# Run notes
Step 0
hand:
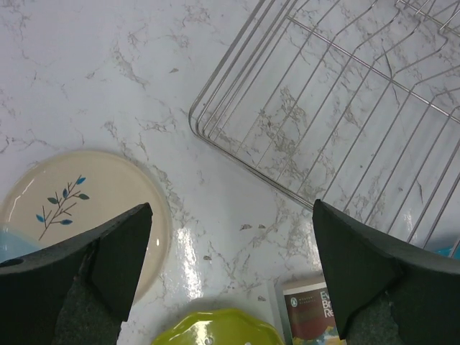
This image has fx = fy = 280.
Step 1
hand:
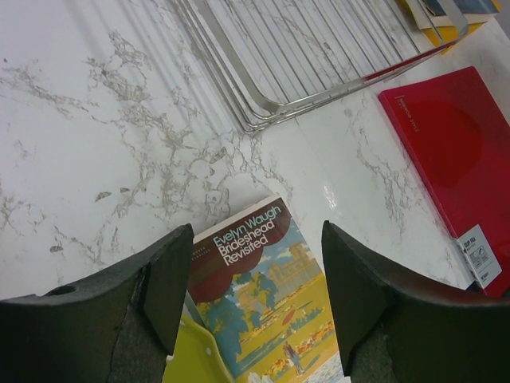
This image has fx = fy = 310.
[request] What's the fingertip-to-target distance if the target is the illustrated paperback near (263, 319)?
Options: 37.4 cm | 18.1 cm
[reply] 18.1 cm
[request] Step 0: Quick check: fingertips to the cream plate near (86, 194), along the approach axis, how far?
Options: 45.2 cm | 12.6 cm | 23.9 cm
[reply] 12.6 cm
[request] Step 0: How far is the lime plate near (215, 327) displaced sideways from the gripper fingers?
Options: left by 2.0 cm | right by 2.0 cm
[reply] left by 2.0 cm
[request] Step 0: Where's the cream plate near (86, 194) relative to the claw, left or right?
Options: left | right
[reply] left
